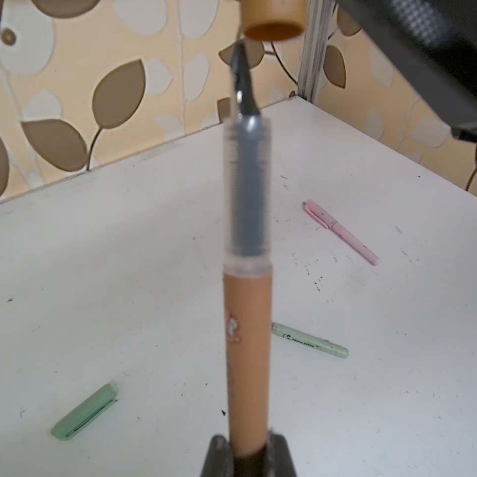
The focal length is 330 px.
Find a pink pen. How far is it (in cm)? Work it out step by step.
Position in the image: (314, 210)
Endpoints: (305, 202), (377, 263)
Span in the image = sqrt((377 - 305)^2 + (263 - 202)^2) = 94 px
Actual span: about 13.6 cm
Distance from the camera = focal length * actual span / span in the image = 330 * 13.6 / 94 = 47.7 cm
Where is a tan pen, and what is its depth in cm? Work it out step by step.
Position in the image: (247, 268)
Endpoints: (224, 292), (271, 292)
Span in the image = 271 - 224 = 47 px
Actual span: about 1.1 cm
Distance from the camera = focal length * actual span / span in the image = 330 * 1.1 / 47 = 7.7 cm
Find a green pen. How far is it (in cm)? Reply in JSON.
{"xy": [284, 332], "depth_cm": 36.8}
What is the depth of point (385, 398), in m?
0.33
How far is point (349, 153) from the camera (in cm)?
60.7
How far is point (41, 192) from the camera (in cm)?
50.3
